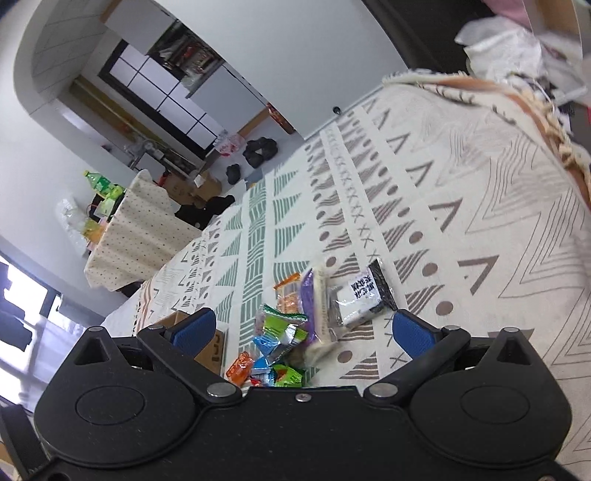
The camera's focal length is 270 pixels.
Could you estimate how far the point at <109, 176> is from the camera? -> The point at <109, 176> sits about 61.5 in away.
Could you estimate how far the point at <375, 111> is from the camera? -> The point at <375, 111> sits about 19.0 in away.
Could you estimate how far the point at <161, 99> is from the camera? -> The point at <161, 99> sits about 106.9 in away.
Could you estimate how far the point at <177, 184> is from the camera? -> The point at <177, 184> sits about 84.6 in away.
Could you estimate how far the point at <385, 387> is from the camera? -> The point at <385, 387> sits about 2.2 in away.
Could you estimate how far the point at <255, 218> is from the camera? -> The point at <255, 218> sits about 23.9 in away.
